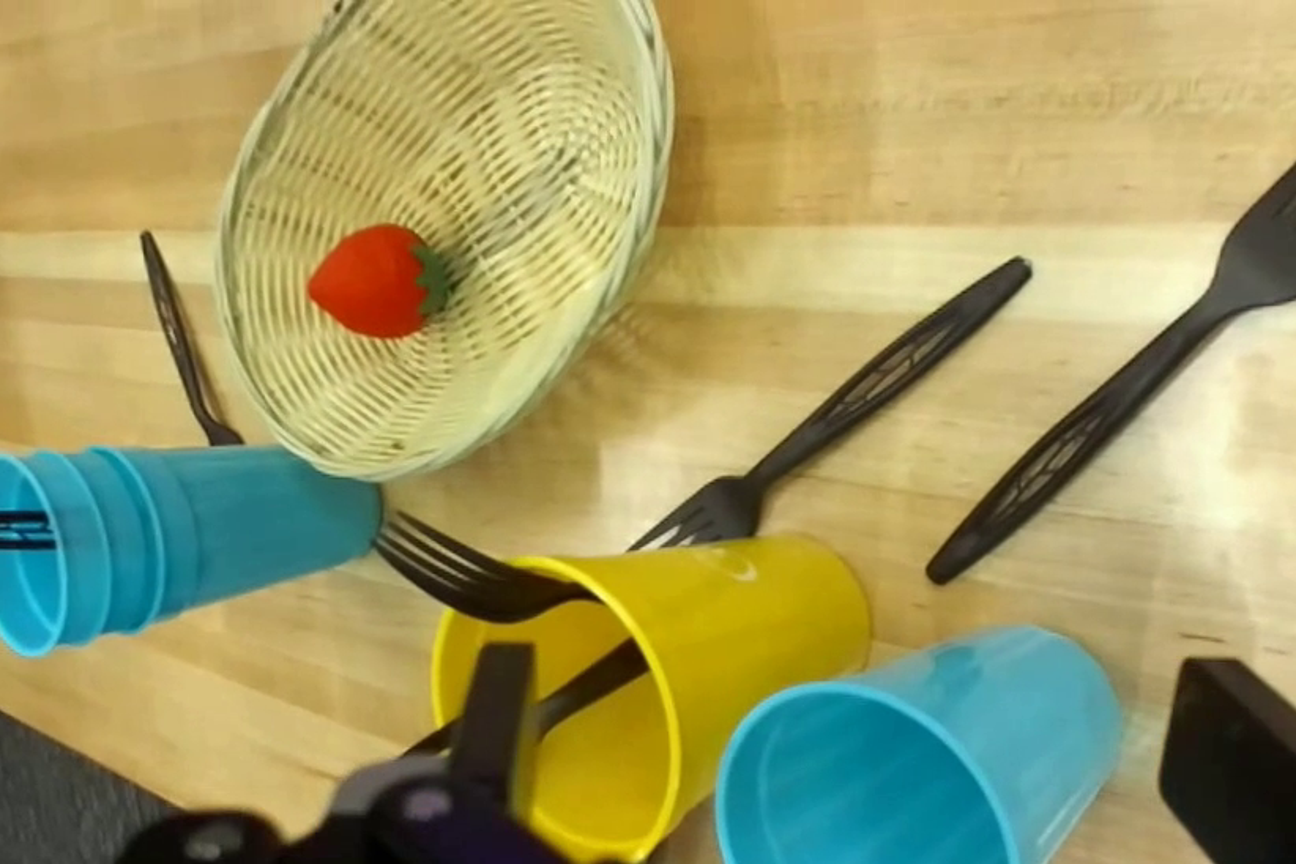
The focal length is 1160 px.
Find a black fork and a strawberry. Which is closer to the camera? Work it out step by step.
Black fork: pixel (1188, 328), depth ≈ 30.8 cm
Strawberry: pixel (371, 284), depth ≈ 44.7 cm
Depths: 30.8 < 44.7
Closer: black fork
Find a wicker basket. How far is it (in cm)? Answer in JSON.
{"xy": [549, 205], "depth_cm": 43.3}
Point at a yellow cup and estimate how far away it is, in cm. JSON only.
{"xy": [762, 631], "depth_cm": 32.4}
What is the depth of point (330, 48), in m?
0.434
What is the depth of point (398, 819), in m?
0.110
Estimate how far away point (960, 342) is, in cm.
34.7
